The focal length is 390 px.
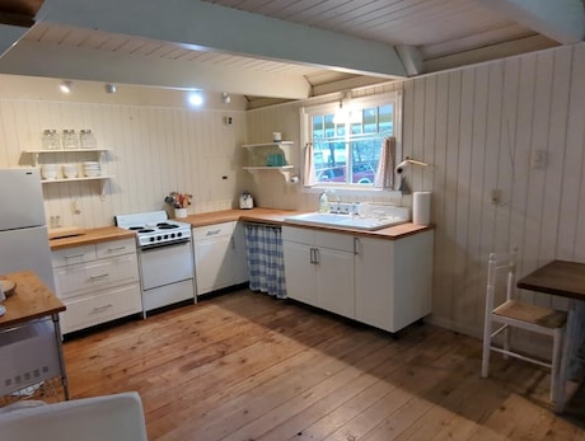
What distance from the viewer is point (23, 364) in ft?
5.70

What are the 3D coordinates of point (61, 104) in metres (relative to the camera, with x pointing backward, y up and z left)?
(-3.48, 1.07, 2.14)

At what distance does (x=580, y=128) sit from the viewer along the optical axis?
8.64 ft

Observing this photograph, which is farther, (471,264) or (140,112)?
(140,112)

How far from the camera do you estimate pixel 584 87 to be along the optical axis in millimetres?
2594

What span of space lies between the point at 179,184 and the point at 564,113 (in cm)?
353

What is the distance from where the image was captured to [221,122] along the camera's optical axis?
4.75 m

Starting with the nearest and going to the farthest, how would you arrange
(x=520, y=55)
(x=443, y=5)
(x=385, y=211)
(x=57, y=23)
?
(x=57, y=23) → (x=443, y=5) → (x=520, y=55) → (x=385, y=211)

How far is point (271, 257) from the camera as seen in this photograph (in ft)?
13.4

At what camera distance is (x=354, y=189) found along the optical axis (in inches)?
155

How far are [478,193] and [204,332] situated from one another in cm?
251

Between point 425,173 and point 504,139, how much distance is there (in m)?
0.64

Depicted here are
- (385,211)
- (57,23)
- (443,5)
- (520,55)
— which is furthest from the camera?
(385,211)

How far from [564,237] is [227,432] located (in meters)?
2.50

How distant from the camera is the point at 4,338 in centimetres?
177

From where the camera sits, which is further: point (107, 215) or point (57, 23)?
point (107, 215)

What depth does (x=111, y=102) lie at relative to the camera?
12.5ft

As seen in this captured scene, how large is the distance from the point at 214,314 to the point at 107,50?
245cm

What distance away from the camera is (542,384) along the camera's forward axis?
2604 millimetres

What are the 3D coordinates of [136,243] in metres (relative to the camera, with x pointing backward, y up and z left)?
(-3.53, -0.21, 1.45)

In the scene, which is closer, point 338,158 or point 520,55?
point 520,55

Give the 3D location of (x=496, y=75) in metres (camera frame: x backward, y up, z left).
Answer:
(-2.92, 1.03, -1.43)

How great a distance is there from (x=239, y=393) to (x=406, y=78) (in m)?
2.76
